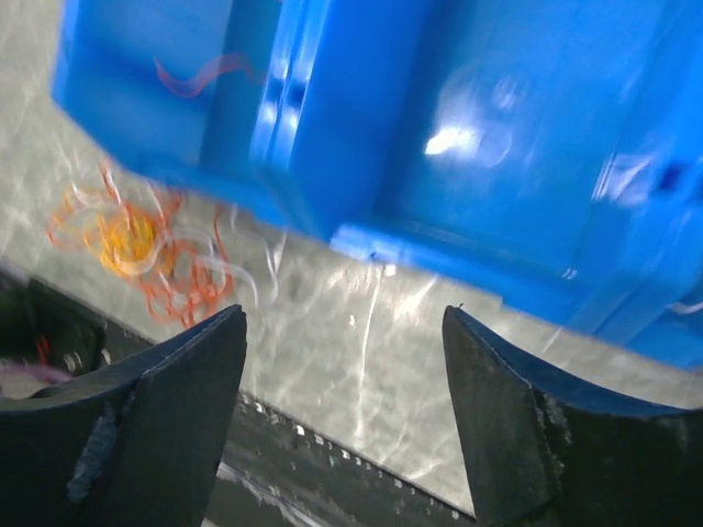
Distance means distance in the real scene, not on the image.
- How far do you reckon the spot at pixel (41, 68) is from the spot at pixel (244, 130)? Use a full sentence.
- As the crow flies, the spot at pixel (41, 68) to the spot at pixel (244, 130) is 0.249 m.
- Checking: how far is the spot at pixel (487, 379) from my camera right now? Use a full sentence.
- The z-distance from the camera to the spot at pixel (487, 379) is 0.095 m.
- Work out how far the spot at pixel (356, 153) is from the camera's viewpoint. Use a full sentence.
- The camera is separated from the spot at pixel (356, 153) by 0.245 m.
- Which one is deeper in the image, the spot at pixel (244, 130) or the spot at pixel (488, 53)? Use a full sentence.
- Of the spot at pixel (488, 53) and the spot at pixel (244, 130), the more remote from the camera is the spot at pixel (244, 130).
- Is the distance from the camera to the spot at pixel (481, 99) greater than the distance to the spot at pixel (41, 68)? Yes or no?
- No.
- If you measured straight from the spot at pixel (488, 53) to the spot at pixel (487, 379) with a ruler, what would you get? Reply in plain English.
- Straight-line distance, the spot at pixel (488, 53) to the spot at pixel (487, 379): 0.224 m.
